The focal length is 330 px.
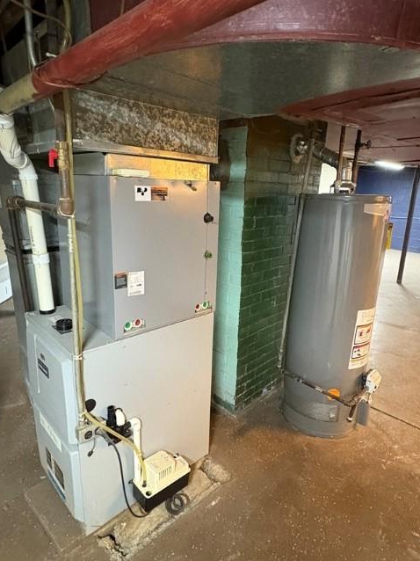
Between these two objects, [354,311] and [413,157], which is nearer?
[354,311]

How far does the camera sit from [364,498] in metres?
1.80

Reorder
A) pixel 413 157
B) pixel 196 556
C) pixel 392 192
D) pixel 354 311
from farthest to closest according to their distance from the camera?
1. pixel 392 192
2. pixel 413 157
3. pixel 354 311
4. pixel 196 556

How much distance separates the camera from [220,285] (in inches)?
89.0

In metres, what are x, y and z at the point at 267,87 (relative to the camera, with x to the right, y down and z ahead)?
(0.20, -0.68, 1.17)

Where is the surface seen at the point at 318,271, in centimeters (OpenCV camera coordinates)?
(68, -6, 206)

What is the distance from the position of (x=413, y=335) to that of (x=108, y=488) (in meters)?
3.77

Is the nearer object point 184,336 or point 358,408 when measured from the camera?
point 184,336

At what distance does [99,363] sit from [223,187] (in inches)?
50.6

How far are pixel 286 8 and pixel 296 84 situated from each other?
0.42 metres

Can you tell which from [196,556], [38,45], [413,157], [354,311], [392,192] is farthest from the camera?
[392,192]

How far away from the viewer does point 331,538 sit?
1587 mm

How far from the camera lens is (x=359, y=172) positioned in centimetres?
997

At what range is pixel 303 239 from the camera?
6.97 ft

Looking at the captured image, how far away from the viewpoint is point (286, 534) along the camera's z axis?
160cm

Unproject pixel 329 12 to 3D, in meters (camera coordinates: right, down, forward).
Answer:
(0.27, -0.59, 0.73)

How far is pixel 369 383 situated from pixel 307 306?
2.10ft

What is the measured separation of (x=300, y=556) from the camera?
4.93 ft

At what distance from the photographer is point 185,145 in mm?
1512

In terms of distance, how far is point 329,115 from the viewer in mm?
1660

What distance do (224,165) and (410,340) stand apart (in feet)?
10.3

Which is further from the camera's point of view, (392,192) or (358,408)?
(392,192)

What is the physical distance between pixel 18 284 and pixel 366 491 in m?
2.49
